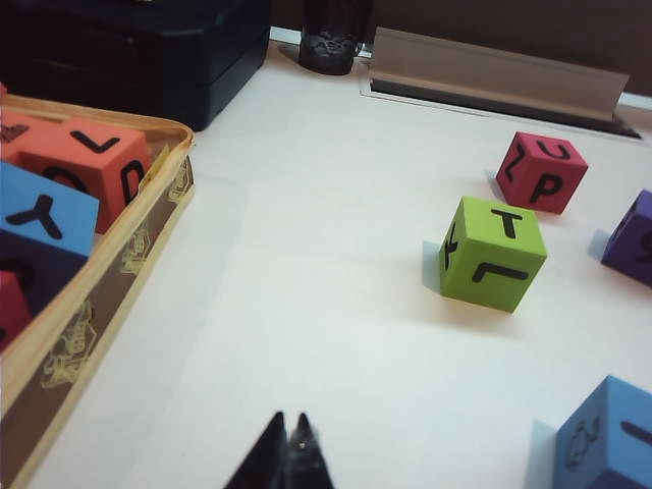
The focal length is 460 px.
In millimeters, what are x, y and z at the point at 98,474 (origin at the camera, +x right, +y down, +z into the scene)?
(-96, 93, 189)

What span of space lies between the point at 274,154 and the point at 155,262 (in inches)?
6.83

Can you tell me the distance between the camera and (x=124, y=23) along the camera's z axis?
359mm

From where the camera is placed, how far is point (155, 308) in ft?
0.858

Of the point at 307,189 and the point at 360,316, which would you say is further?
the point at 307,189

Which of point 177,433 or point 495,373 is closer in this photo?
point 177,433

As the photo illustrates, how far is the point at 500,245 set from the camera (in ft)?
0.918

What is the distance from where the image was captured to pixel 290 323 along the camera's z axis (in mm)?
270

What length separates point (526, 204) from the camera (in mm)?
422

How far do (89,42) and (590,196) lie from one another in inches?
18.68

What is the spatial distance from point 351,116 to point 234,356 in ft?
1.151

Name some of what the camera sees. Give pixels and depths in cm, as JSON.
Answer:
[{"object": "lime green block", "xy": [492, 254], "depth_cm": 28.4}, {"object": "red block", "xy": [541, 171], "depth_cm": 40.0}, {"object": "yellow-rimmed tray", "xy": [122, 256], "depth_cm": 24.5}, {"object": "bare table", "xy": [305, 305], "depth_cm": 28.3}, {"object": "purple block", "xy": [632, 236], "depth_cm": 35.3}, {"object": "black mug", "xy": [332, 36], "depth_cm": 59.3}]

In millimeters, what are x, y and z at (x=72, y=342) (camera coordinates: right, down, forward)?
(-117, 43, 208)

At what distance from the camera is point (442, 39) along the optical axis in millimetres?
636

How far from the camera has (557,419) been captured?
24.9cm

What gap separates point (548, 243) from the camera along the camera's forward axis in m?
0.384

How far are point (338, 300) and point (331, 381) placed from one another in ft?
0.200

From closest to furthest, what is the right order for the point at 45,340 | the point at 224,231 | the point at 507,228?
the point at 45,340 < the point at 507,228 < the point at 224,231
